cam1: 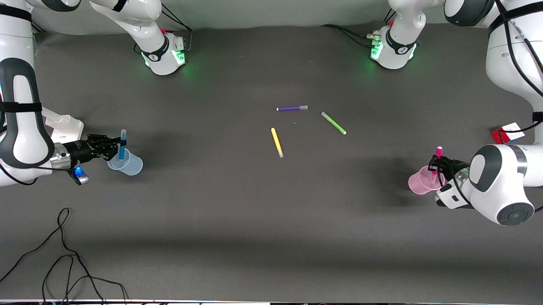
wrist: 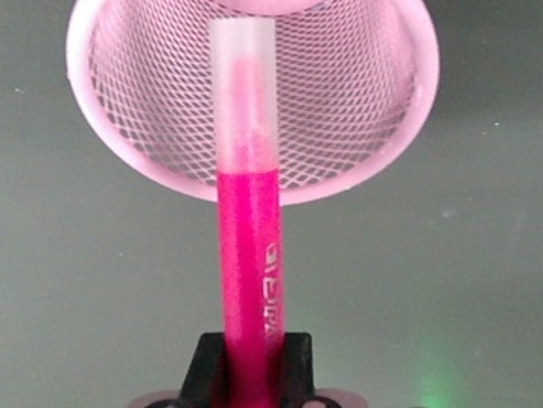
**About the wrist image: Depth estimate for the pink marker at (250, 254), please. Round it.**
About 14cm

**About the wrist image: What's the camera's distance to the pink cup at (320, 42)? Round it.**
About 21cm

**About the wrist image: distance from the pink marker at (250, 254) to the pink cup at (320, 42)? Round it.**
About 11cm

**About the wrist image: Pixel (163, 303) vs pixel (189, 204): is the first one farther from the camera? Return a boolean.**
True

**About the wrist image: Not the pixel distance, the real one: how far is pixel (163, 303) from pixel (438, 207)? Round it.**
About 20cm

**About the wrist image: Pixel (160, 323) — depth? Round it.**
About 44cm

